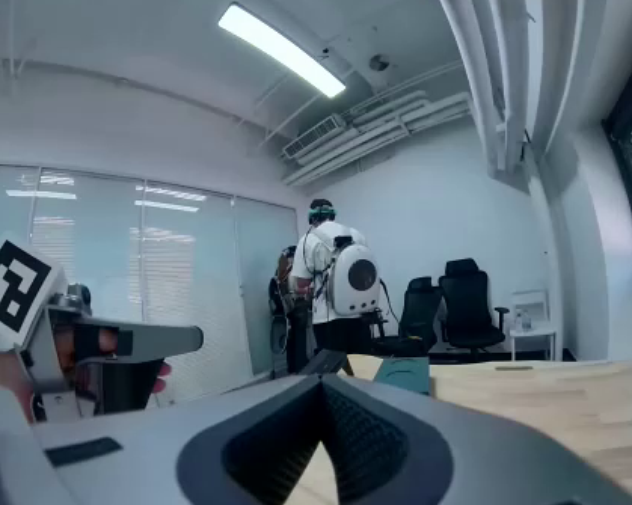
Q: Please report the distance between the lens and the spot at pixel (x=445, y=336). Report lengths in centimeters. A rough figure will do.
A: About 200 cm.
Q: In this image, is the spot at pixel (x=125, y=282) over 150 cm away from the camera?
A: yes
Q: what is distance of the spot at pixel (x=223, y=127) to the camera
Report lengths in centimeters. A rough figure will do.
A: I'd estimate 306 cm.
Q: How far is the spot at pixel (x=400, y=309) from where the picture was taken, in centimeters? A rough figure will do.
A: Estimated at 275 cm.
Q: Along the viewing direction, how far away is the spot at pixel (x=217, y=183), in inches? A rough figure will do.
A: 114 in, roughly.
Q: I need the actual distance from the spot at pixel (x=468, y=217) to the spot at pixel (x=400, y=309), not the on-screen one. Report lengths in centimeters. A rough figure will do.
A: I'd say 139 cm.
